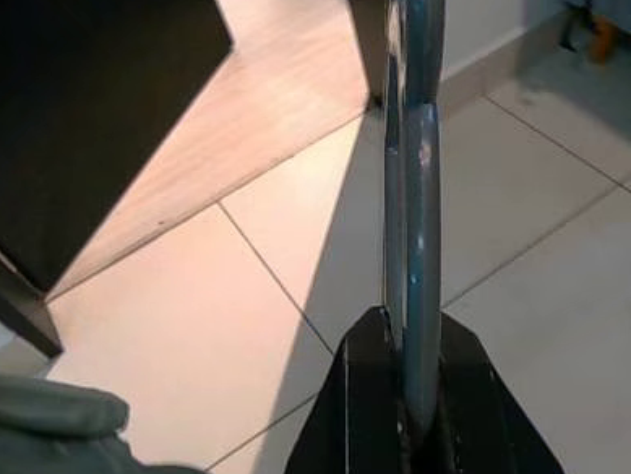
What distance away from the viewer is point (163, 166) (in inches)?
48.72

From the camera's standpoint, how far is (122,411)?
0.406 meters

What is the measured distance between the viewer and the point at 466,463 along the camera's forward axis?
0.069m

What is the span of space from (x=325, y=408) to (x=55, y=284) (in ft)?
3.810

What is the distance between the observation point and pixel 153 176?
1225 millimetres

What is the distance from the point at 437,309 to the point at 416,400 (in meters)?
0.010

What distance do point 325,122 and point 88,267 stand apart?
0.491 m

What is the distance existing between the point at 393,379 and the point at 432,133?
0.091 ft

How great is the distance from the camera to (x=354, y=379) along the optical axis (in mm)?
74

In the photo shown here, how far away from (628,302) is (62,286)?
891 millimetres

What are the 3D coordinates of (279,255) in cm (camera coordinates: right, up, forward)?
(-6.1, -3.0, 105.1)

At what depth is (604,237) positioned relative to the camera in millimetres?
931

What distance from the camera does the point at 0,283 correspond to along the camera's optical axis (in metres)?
1.014

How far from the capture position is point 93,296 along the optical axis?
107.7 cm

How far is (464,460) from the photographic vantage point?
0.069 meters

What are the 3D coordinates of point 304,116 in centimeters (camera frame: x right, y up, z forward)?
(-2.6, 22.7, 124.6)

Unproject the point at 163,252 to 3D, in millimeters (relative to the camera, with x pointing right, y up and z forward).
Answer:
(-258, -26, 1111)
